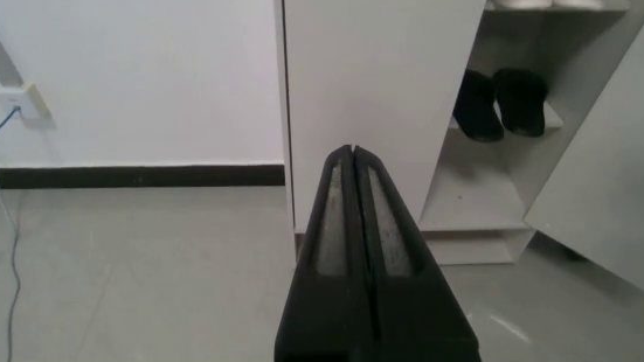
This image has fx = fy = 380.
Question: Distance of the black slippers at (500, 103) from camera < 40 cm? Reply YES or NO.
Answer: NO

